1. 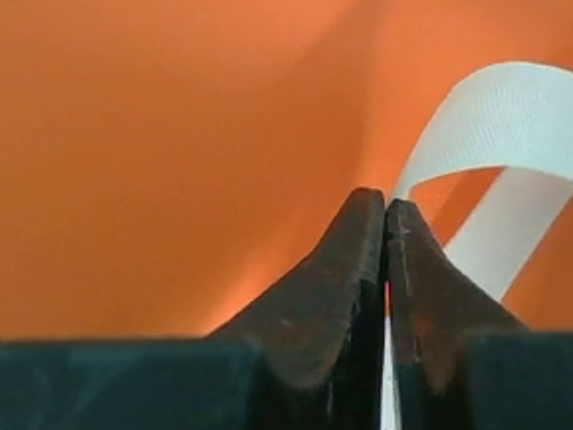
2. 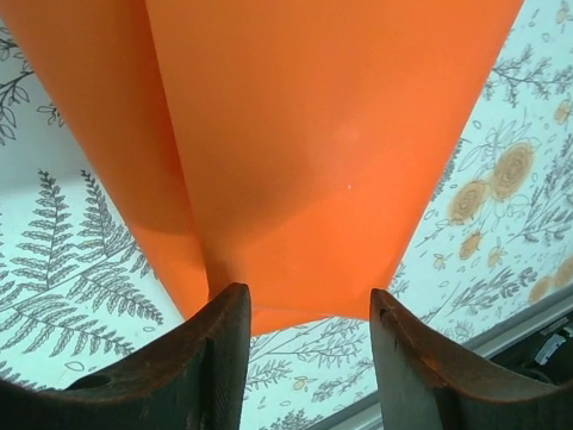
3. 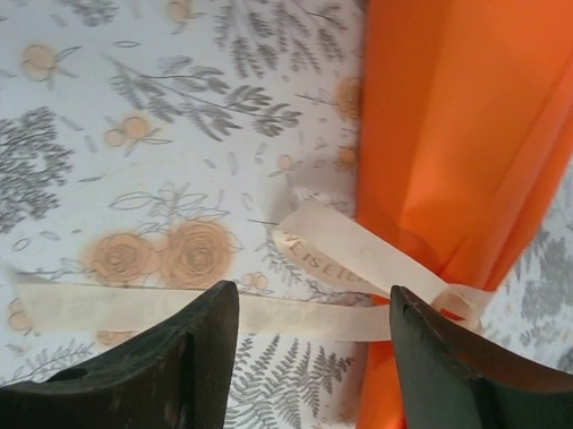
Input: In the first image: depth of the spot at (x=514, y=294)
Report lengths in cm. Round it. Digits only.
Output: 20
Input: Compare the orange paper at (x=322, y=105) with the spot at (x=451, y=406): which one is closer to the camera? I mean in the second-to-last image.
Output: spot at (x=451, y=406)
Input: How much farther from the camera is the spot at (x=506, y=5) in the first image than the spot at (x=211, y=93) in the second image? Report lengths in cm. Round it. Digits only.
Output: 4
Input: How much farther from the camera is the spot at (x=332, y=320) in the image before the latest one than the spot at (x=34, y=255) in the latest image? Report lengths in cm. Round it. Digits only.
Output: 5
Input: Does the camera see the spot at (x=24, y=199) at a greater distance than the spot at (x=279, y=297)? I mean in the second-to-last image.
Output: No.
